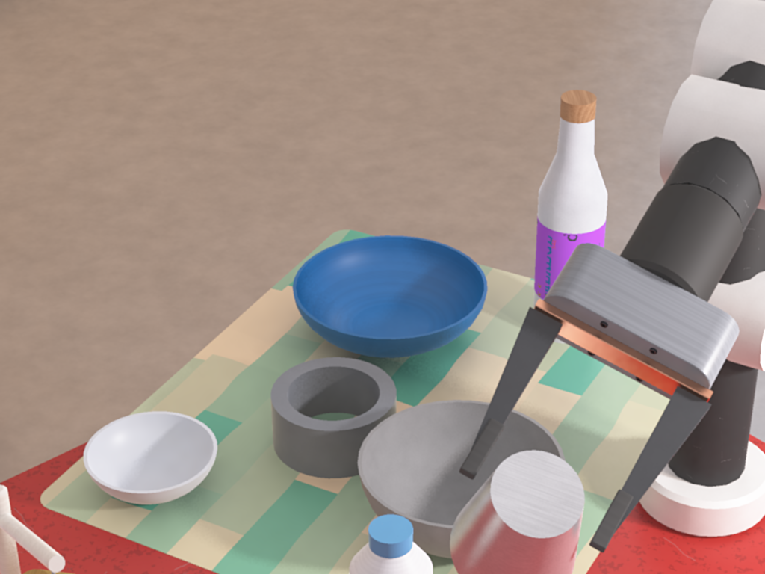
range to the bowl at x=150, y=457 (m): 1.38
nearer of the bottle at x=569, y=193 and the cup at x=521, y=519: cup
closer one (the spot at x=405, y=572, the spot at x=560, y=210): spot at x=405, y=572
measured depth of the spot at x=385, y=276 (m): 1.60
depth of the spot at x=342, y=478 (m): 1.36
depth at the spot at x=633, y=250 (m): 1.06
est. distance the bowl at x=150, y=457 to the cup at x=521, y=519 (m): 0.52
